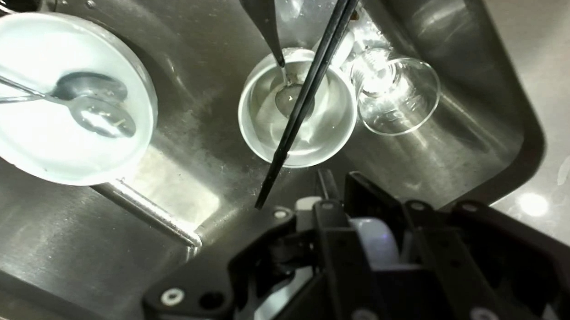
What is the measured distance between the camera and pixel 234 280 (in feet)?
0.305

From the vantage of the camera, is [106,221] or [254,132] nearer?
[254,132]

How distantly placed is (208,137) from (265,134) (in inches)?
3.60

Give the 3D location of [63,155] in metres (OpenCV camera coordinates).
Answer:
(-0.229, -0.004, 0.347)

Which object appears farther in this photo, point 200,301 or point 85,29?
point 85,29

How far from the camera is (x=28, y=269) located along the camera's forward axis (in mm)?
312

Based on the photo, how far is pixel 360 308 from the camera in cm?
7.2

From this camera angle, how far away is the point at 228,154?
0.420 m

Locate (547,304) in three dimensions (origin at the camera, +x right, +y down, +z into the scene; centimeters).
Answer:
(7.3, 4.0, 9.3)

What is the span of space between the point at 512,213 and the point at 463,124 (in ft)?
0.298

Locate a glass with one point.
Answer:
(398, 96)

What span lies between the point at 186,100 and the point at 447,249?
1.113ft

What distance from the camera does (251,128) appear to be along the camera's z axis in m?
0.327

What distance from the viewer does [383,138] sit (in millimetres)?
403

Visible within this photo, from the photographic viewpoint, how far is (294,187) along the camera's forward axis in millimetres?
439

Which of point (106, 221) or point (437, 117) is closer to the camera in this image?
point (437, 117)

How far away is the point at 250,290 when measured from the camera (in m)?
0.103

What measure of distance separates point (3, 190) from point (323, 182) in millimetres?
350
